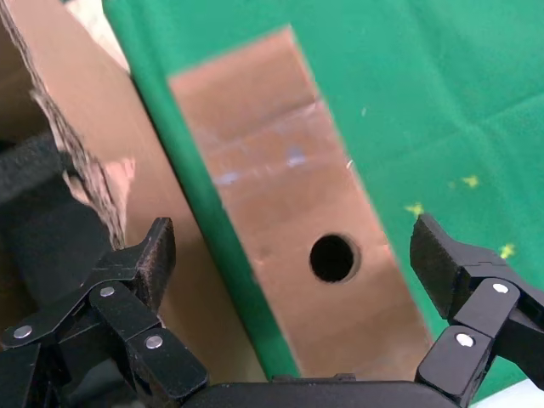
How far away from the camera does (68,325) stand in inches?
3.84

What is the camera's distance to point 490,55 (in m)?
0.316

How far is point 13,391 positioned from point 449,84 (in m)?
0.346

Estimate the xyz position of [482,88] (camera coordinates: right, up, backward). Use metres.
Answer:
(0.180, 0.099, -0.317)

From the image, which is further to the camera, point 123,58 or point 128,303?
point 123,58

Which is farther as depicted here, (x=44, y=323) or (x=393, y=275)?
(x=393, y=275)

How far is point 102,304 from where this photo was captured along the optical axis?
0.100 m

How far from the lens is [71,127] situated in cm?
15.6

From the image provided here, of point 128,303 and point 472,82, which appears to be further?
point 472,82

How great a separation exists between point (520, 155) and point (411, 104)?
10.6 cm

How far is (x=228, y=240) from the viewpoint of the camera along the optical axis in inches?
12.37

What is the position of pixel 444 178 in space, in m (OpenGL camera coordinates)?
(0.148, 0.022, -0.318)

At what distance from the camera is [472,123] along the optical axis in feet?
1.043

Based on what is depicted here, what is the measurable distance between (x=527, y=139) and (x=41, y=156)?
385 millimetres

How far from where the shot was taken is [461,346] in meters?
0.083

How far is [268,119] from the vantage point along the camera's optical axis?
0.138m

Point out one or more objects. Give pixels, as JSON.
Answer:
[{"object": "carton", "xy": [77, 110]}]

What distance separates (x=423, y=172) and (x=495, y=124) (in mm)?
75
